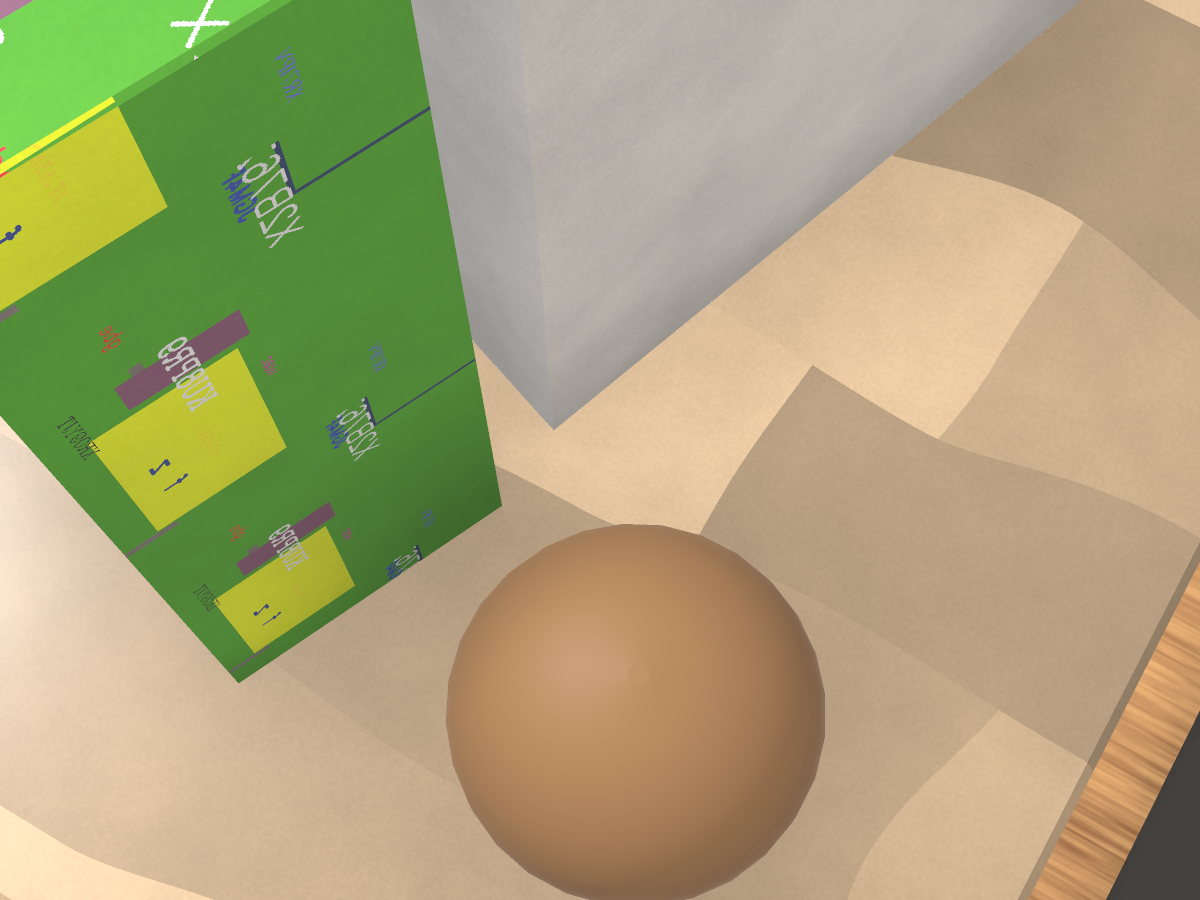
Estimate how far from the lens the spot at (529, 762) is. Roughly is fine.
33 cm
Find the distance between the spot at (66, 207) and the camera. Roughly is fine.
21 cm
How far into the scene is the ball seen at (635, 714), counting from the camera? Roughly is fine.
32 cm
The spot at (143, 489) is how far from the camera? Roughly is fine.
28 cm
